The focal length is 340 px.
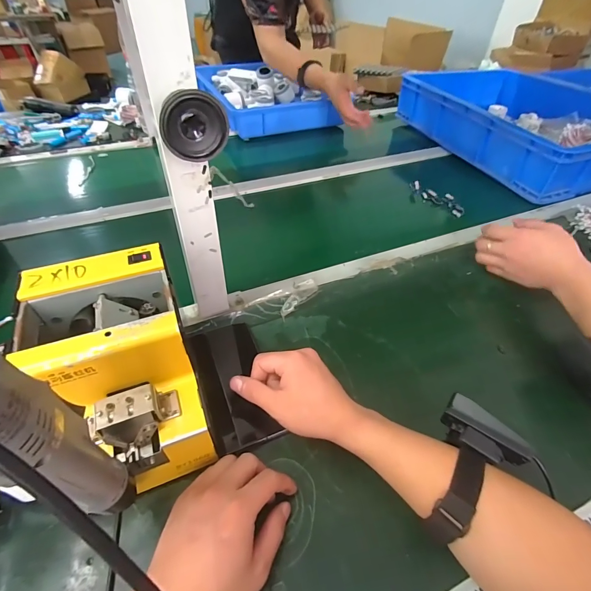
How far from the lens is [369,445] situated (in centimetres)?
30.8

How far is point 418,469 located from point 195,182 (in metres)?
0.331

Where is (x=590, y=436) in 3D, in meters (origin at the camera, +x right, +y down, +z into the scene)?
(0.314, 0.150, 0.363)

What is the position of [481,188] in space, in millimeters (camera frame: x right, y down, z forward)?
(527, -303, 966)

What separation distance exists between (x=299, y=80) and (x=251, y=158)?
9.62 inches

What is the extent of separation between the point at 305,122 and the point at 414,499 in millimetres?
969

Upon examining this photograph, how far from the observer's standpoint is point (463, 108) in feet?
2.741

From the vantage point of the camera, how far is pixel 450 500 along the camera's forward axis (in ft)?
0.880

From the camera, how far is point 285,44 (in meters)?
1.006

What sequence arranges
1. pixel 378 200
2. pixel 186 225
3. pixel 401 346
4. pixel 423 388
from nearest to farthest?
1. pixel 186 225
2. pixel 423 388
3. pixel 401 346
4. pixel 378 200

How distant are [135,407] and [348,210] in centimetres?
110.6

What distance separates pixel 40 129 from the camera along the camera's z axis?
939 millimetres

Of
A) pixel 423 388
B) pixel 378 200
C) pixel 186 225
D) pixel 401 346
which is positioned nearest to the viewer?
pixel 186 225

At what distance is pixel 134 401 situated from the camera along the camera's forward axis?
0.895 ft

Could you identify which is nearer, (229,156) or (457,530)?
(457,530)

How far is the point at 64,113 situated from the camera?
1.053 metres

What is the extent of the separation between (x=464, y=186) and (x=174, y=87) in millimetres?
950

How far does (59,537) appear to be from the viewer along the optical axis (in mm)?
293

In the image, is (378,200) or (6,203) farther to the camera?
(378,200)

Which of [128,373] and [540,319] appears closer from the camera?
[128,373]

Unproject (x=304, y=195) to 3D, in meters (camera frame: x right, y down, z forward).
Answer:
(0.031, -0.361, 1.238)

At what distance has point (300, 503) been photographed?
1.034 ft

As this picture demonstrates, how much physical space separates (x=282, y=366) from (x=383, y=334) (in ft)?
0.576
